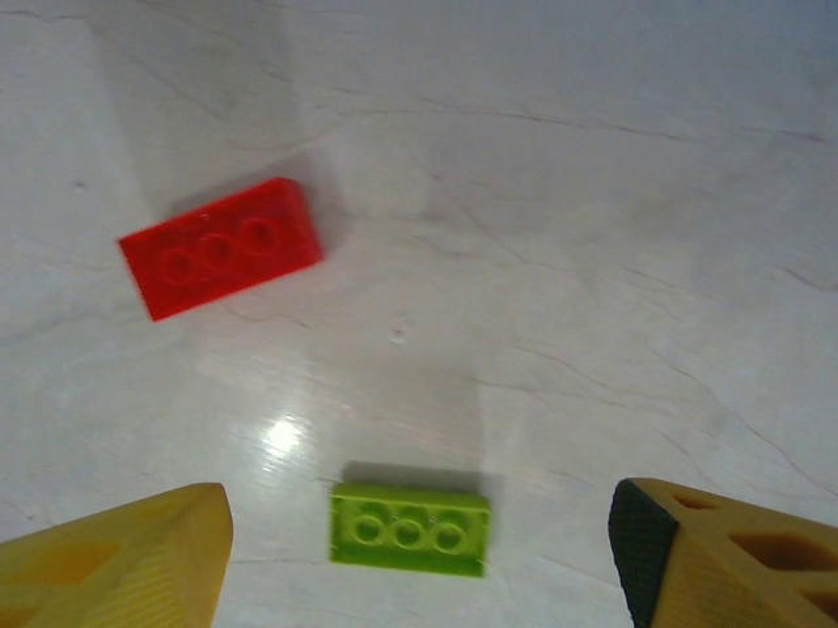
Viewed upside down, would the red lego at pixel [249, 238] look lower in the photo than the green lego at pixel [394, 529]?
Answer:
Yes
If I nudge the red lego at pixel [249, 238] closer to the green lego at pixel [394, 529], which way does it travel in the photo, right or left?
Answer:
Right
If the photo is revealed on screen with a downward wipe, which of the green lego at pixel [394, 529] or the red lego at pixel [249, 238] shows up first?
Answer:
The red lego
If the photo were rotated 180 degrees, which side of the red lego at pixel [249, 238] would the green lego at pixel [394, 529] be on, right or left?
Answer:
Left
